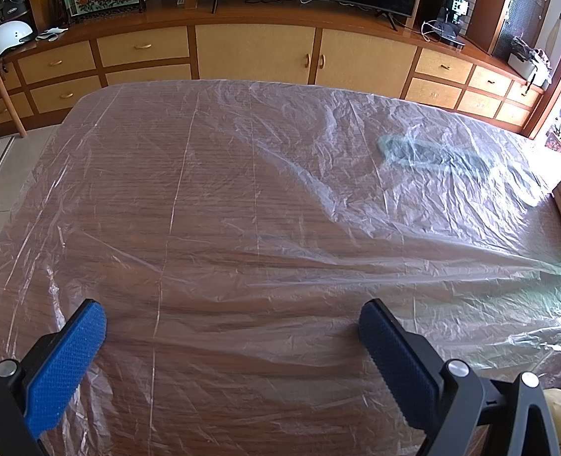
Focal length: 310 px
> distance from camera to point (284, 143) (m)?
0.161 m
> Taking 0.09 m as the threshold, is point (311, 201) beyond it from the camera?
yes
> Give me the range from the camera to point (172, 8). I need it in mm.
1109 mm
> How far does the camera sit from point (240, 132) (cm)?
16.3 cm
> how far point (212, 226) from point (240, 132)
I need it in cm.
6.4 cm
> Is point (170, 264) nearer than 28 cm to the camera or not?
yes
